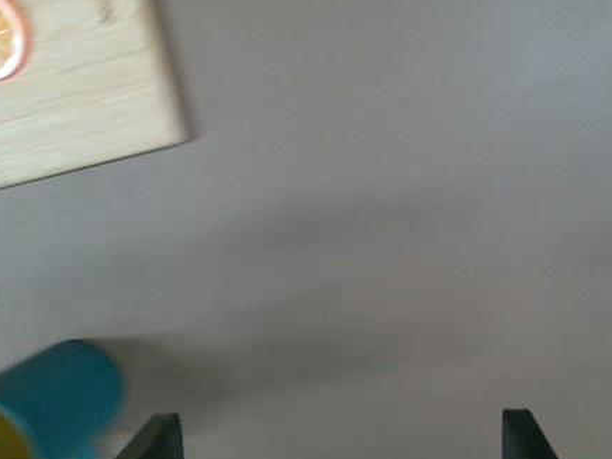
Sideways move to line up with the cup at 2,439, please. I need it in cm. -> 25 centimeters left.
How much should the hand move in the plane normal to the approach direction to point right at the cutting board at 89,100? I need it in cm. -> 19 centimeters left / 12 centimeters up.
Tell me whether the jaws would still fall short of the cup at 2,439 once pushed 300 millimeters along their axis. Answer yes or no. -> No.
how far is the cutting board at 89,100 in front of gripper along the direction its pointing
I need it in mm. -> 223 millimeters.
